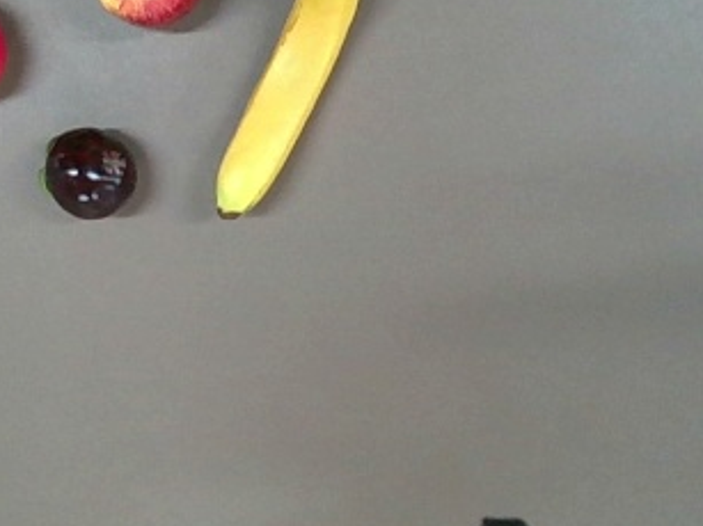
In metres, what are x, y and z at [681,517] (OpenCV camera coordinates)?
(0.237, 0.184, 0.670)

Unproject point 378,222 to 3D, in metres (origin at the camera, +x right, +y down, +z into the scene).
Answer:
(0.018, -0.028, 0.621)

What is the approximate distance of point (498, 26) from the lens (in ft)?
1.97

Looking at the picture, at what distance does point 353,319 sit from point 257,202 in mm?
114

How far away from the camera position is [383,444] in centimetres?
65.2

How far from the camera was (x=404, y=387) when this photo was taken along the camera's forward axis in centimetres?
64.5

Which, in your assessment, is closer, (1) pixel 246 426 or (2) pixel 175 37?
(2) pixel 175 37

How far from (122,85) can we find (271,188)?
4.92 inches

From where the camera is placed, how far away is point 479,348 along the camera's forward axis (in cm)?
64.1

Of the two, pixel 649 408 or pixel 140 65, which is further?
pixel 649 408

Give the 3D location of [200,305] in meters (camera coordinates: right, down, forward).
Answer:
(-0.108, 0.030, 0.628)

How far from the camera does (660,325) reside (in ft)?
2.11

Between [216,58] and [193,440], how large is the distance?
276 mm

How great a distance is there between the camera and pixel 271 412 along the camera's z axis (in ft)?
2.12

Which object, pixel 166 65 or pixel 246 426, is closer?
pixel 166 65

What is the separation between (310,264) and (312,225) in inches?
1.09

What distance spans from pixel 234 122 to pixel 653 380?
347 millimetres

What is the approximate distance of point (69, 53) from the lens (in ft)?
1.94

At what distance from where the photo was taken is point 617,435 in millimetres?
656

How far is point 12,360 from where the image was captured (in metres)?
0.63

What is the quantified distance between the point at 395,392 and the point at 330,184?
0.514 ft
